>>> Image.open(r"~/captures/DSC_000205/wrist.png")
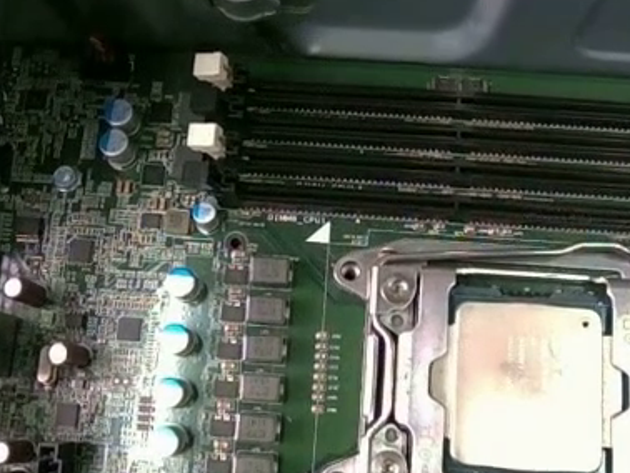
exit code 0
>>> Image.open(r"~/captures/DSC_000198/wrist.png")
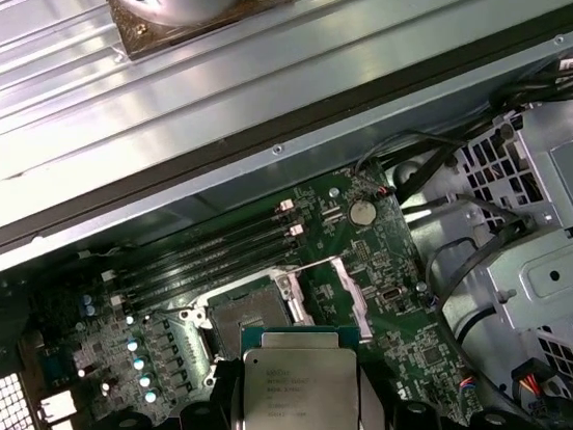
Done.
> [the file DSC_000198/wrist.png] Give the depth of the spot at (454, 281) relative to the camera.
0.271 metres
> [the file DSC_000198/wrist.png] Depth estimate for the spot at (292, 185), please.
0.331 metres
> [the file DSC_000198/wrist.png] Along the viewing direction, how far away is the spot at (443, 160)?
0.337 metres
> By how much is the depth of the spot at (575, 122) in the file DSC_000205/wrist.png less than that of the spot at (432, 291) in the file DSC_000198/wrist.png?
0.145 metres
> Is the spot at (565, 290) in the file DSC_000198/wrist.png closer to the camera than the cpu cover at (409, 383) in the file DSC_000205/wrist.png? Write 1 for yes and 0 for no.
0
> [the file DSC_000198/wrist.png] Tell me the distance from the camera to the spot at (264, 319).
0.318 metres
